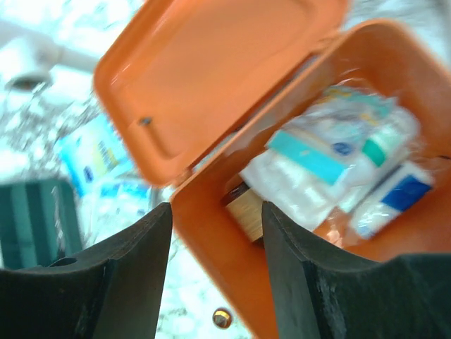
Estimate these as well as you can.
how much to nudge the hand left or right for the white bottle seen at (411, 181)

17.1 cm to the right.

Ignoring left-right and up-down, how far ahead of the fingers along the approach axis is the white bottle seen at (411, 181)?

Approx. 6.8 cm.

